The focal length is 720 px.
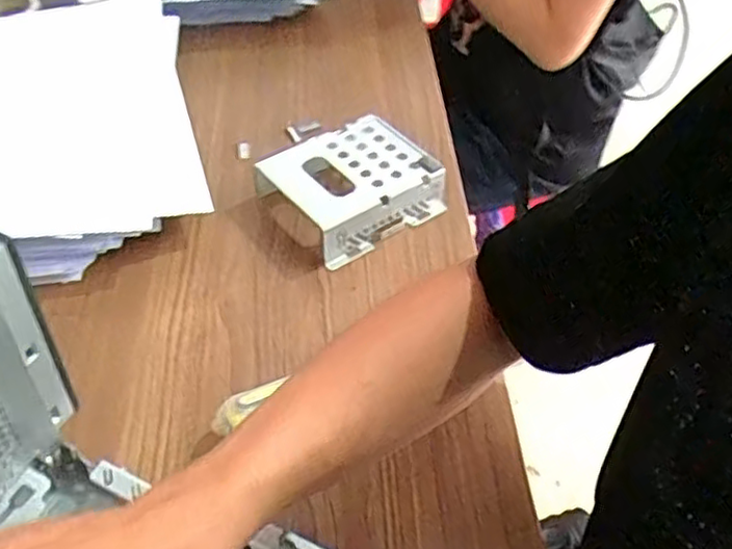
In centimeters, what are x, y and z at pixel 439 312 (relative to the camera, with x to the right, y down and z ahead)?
(3.9, 2.0, 38.2)

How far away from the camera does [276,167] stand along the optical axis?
598 millimetres

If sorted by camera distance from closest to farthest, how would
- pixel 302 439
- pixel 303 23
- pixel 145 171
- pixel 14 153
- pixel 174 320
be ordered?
1. pixel 302 439
2. pixel 174 320
3. pixel 303 23
4. pixel 14 153
5. pixel 145 171

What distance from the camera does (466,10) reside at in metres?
1.084

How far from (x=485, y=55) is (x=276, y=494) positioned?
858 mm

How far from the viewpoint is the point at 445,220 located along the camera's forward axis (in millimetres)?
629

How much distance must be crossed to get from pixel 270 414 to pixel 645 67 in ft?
3.274

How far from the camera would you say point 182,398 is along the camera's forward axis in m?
0.483

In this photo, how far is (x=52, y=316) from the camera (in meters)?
0.517

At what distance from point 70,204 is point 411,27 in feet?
2.001

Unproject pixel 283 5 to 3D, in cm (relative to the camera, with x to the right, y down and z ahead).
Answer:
(-9.6, -31.1, 82.9)

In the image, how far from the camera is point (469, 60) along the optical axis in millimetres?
1050

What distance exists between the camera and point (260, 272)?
1.859 ft

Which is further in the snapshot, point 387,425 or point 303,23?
point 303,23

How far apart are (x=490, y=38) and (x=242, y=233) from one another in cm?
60.2

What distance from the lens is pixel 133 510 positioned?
0.285 metres

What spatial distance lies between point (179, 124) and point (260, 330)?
2.603ft

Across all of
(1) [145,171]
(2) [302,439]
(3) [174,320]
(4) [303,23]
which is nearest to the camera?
(2) [302,439]

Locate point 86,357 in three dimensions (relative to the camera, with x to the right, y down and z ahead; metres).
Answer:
(-0.193, 0.057, 0.494)

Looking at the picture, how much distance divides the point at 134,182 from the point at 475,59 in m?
0.593

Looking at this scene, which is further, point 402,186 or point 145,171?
point 145,171

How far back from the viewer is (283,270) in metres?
0.570

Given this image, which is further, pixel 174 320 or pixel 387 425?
pixel 174 320
